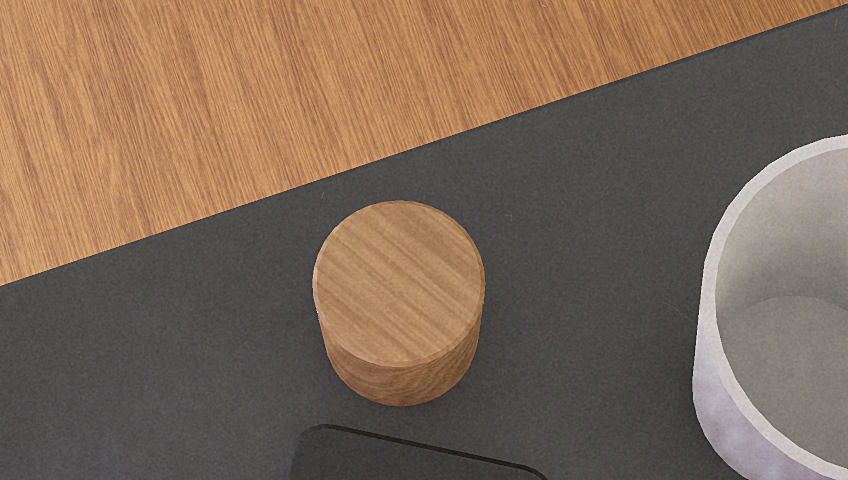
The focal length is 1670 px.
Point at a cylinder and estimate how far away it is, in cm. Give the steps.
Pixel: (399, 301)
Edge pixels: (320, 322), (484, 282)
Size in the image = sqrt((484 - 320)^2 + (322 - 282)^2) = 169 px
Physical size: about 4.1 cm
Depth = focal length * physical size / size in the image = 1670 * 4.1 / 169 = 40.5 cm
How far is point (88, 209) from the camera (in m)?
1.366
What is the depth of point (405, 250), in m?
0.406
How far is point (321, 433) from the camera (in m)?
0.436
